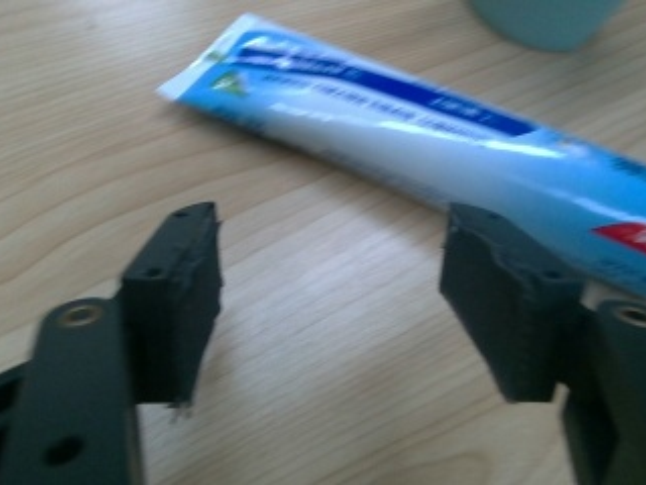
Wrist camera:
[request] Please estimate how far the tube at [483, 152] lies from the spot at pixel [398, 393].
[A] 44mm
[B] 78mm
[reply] B
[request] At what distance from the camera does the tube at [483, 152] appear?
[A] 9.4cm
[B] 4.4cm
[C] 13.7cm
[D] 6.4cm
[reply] C
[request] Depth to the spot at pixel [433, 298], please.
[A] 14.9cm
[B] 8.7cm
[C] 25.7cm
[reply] A
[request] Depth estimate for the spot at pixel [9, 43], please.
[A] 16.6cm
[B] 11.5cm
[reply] A
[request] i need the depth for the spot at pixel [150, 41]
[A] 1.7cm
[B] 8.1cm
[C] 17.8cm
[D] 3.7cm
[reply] C
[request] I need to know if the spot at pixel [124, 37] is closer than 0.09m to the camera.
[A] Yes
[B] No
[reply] B
